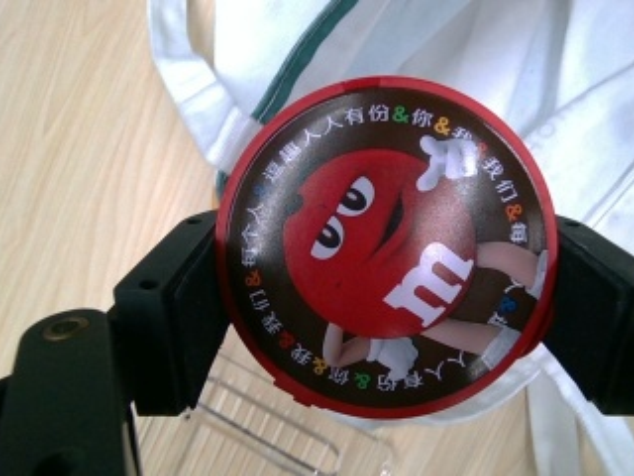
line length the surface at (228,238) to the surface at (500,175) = 4.8 centimeters.
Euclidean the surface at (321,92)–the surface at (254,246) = 2.9 centimeters.
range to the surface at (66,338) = 6.4 centimeters.
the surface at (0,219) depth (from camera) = 31.7 centimeters.
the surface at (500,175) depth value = 7.0 centimeters.
